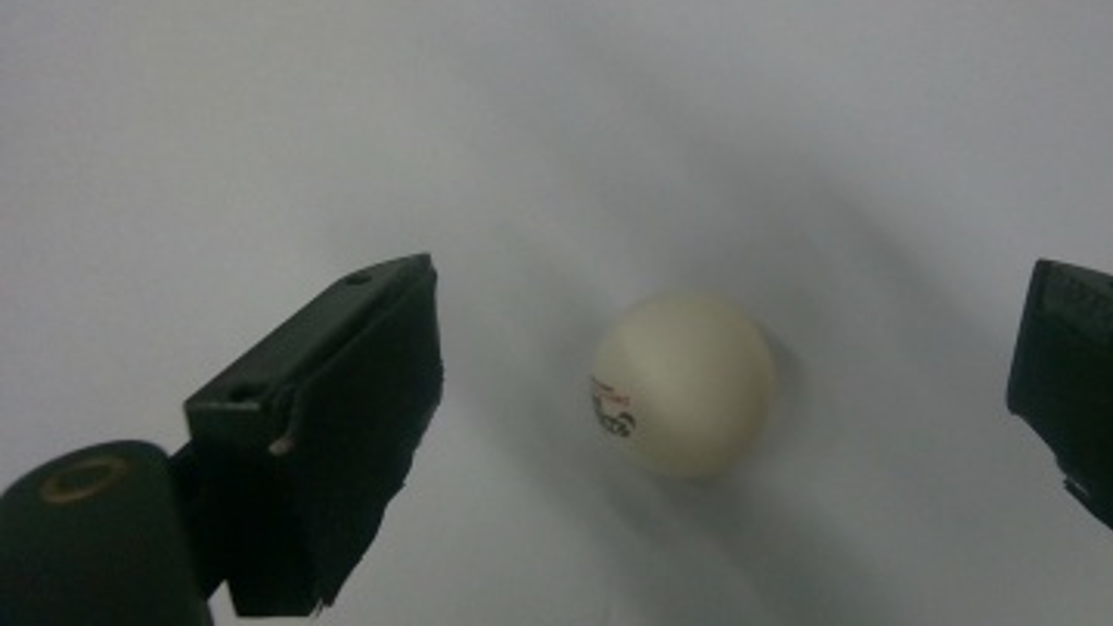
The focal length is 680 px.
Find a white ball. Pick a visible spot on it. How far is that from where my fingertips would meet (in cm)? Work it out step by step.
Where the fingertips would meet: at (709, 292), depth ≈ 11.2 cm
White ball: at (683, 364), depth ≈ 13.3 cm
Ahead = object depth - fingertip depth = 13.3 - 11.2 = 2.1 cm
Right of the fingertips ≈ -0.3 cm
Down from the fingertips ≈ 1.5 cm
Total distance = sqrt(ahead^2 + right^2 + down^2) = sqrt(2.1^2 + (-0.3)^2 + 1.5^2) = 2.6 cm
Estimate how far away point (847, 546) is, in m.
0.162
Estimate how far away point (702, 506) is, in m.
0.162
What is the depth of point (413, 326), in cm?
8.4
